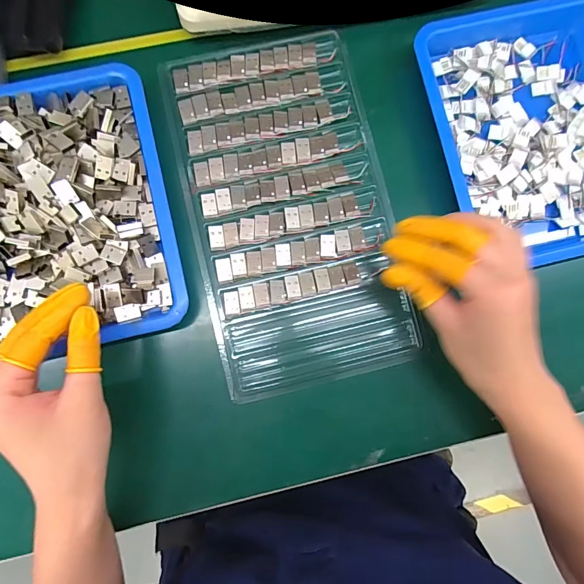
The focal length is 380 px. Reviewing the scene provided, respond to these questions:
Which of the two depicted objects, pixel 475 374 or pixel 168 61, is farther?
pixel 168 61

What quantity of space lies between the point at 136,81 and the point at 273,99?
111mm

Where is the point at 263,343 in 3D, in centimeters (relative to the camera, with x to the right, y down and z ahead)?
(-2.4, 4.2, 31.6)

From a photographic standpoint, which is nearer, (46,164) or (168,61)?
(46,164)

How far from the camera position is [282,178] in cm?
32.2

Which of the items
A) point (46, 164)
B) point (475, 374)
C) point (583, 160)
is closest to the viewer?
point (475, 374)

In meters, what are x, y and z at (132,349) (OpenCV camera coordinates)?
(-0.133, 0.047, 0.318)

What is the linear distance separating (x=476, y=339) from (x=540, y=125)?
8.62 inches

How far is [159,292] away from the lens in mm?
309

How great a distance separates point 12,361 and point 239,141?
22.9cm

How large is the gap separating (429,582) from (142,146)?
344mm

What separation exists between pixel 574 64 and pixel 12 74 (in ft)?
1.610

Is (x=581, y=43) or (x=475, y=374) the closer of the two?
(x=475, y=374)

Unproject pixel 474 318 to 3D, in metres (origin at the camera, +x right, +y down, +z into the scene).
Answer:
(0.114, 0.016, 0.240)

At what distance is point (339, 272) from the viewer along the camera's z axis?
31.6 centimetres

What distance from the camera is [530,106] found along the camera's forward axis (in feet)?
1.107

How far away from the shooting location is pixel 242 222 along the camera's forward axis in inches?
12.43

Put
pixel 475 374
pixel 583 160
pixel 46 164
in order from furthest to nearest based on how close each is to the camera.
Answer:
pixel 583 160, pixel 46 164, pixel 475 374

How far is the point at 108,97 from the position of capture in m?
0.307

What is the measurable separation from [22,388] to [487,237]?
0.300m

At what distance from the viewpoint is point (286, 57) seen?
331 mm

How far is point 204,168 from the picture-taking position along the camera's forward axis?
32.1 cm

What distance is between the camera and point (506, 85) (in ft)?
1.098
